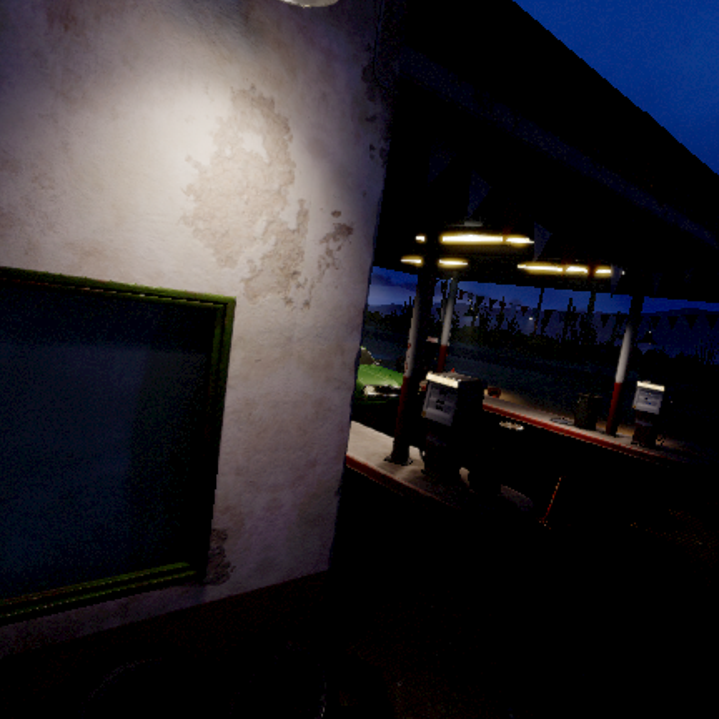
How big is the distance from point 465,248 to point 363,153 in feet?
31.5

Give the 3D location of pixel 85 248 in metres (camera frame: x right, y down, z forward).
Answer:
(-1.18, -0.48, 2.49)

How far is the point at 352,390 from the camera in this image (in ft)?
11.5

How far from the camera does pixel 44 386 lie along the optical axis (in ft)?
8.30

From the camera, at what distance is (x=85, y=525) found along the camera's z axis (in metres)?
2.73

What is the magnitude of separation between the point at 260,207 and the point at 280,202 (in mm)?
123

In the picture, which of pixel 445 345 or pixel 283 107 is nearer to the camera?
pixel 283 107

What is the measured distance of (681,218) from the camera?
19.7ft

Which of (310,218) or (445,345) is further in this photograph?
(445,345)

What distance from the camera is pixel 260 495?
322 cm

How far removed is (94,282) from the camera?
250cm

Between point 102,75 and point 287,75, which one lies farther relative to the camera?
point 287,75

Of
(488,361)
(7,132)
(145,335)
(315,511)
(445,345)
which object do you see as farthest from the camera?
(488,361)

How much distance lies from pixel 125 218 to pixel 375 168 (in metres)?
1.48

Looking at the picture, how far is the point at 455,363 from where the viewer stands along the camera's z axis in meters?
27.5

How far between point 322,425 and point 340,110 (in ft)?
6.11

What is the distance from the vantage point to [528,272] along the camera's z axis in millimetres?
15179

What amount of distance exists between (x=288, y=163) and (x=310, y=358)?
110 cm

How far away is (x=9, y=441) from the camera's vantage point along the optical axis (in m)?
2.49

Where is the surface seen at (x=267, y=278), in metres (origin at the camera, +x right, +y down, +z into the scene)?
(-0.49, -0.44, 3.01)

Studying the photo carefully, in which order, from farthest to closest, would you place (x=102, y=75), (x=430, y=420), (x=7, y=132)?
(x=430, y=420) → (x=102, y=75) → (x=7, y=132)

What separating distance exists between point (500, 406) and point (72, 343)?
13841 millimetres

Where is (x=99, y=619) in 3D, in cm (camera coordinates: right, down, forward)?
(-129, 131, 279)
